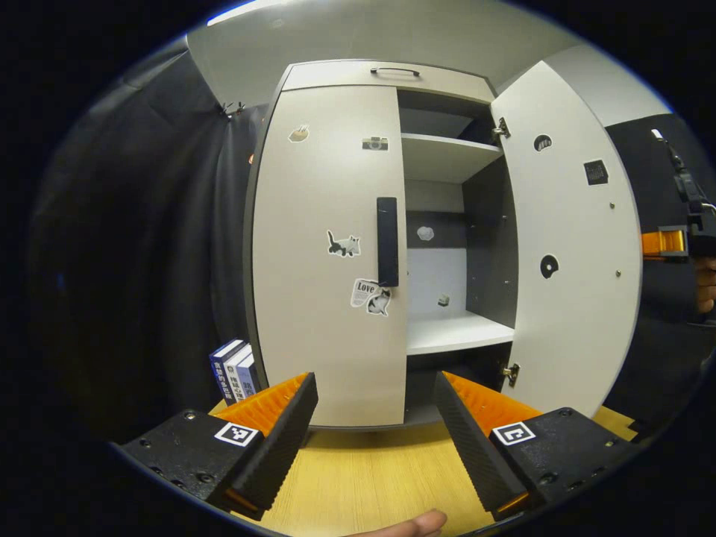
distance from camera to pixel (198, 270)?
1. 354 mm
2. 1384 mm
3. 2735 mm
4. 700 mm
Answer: 4. 700 mm
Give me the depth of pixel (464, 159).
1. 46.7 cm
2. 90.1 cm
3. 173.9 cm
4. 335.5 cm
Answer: 1. 46.7 cm
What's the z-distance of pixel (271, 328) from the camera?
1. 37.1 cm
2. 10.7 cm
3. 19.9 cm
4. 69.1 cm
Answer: 1. 37.1 cm
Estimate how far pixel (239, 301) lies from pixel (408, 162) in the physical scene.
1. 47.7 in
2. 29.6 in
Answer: 2. 29.6 in
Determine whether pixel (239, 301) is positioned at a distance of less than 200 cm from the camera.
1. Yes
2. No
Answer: 1. Yes
